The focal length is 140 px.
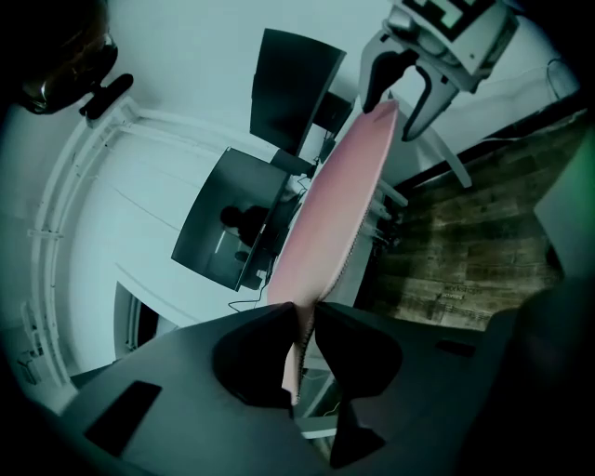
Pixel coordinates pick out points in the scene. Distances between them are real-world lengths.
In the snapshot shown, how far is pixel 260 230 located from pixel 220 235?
181mm

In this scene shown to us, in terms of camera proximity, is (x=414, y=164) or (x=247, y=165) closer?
(x=247, y=165)

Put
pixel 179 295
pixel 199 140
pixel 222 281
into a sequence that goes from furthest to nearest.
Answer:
pixel 199 140
pixel 179 295
pixel 222 281

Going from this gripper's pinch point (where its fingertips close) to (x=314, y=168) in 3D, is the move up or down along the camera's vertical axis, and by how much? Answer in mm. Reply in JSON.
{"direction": "up", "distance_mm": 422}

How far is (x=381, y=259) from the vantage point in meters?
0.99

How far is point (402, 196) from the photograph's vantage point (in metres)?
0.91

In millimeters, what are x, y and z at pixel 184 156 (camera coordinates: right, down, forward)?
(-824, -573, 753)

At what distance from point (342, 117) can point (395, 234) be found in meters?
0.88

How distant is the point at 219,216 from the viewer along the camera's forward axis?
575 millimetres

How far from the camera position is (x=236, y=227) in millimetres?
589

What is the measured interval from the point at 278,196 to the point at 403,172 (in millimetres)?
952

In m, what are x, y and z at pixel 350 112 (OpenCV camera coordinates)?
(0.189, -0.462, 0.406)

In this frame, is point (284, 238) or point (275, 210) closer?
point (284, 238)

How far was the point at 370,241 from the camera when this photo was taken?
1.02m

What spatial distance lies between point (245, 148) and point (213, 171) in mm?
378

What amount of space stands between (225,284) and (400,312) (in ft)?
3.13

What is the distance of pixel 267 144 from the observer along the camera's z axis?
801 millimetres

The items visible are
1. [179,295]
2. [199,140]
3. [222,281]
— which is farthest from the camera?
[199,140]

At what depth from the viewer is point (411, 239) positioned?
80.8 centimetres

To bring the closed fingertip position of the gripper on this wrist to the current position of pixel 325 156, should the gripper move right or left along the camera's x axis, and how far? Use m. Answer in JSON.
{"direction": "right", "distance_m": 0.085}

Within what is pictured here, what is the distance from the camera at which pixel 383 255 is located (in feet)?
3.26

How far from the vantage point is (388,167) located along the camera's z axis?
0.90 metres

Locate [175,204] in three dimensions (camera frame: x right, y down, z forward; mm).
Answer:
(-810, -213, 724)

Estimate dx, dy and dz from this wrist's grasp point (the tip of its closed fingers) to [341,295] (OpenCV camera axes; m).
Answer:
(0.287, 0.363, 0.828)

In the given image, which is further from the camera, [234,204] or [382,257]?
[382,257]

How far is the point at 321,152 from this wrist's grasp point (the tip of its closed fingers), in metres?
0.52

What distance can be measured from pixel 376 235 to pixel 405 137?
93.7 cm
